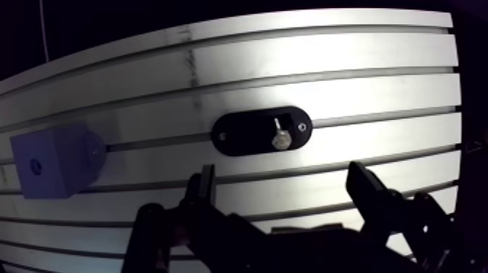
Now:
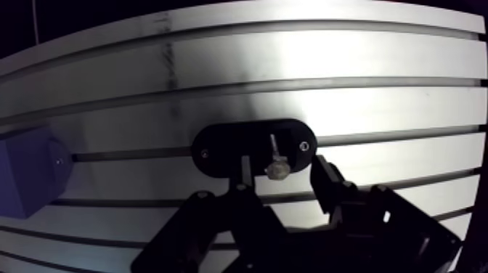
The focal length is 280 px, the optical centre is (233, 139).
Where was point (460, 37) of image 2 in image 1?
[431, 32]
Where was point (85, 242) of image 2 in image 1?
[114, 226]
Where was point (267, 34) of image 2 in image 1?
[268, 40]
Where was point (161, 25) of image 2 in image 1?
[183, 35]
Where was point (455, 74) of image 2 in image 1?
[428, 63]
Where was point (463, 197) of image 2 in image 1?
[447, 171]
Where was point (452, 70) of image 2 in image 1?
[424, 60]
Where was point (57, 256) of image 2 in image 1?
[86, 243]
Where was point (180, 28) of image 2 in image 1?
[199, 38]
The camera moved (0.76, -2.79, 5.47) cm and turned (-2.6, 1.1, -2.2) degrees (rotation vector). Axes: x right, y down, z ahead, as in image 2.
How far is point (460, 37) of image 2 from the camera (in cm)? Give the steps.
Match in image 1: (431, 32)
Lens distortion: too large to triangulate
Depth ≈ 20.3 cm
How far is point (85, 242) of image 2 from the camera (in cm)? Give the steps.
Match in image 1: (114, 226)
Lens distortion: too large to triangulate
Depth ≈ 27.9 cm
